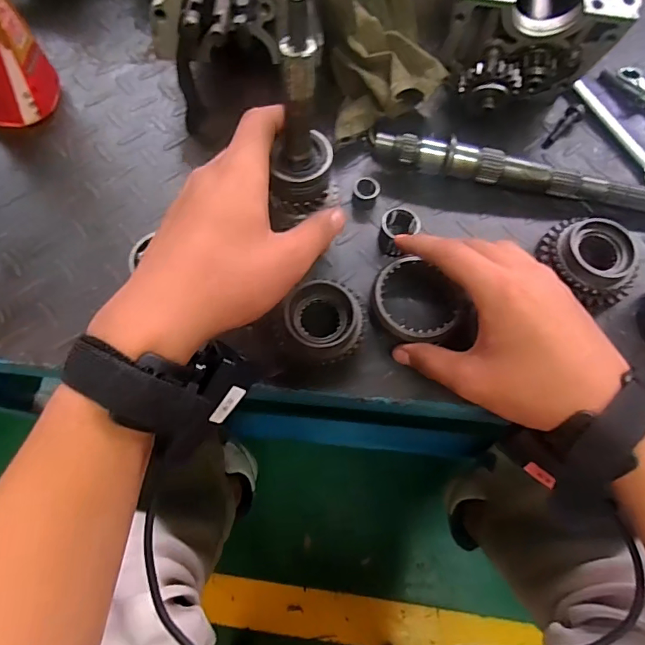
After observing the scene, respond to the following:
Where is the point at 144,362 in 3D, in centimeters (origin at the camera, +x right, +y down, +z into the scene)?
(-8.1, 1.8, 20.9)

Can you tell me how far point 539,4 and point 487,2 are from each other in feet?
0.278

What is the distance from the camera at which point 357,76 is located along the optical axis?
0.399 metres

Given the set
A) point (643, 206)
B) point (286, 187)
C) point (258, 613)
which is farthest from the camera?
point (258, 613)

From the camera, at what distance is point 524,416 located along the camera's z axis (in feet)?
0.873

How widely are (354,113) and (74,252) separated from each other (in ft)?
0.862

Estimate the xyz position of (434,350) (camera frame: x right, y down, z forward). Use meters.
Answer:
(0.076, 0.019, 0.312)

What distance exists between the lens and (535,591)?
451 millimetres

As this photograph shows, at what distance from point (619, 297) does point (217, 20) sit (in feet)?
1.167

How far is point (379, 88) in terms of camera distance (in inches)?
15.27

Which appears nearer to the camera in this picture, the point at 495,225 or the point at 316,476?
the point at 495,225

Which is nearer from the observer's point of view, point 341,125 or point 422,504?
point 341,125

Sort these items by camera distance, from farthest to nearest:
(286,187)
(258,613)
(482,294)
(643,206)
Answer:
(258,613) → (643,206) → (286,187) → (482,294)

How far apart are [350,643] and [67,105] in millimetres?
945

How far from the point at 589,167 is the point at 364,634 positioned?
0.867 m

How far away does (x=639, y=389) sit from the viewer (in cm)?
24.1

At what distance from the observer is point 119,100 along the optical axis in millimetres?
416

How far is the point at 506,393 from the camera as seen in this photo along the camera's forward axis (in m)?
0.268

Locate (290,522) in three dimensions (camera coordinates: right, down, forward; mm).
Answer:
(-63, 395, 909)

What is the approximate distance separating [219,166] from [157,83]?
24.3 cm

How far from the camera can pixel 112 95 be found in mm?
417

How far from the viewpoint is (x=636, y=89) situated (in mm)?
427

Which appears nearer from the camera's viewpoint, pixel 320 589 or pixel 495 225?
pixel 495 225
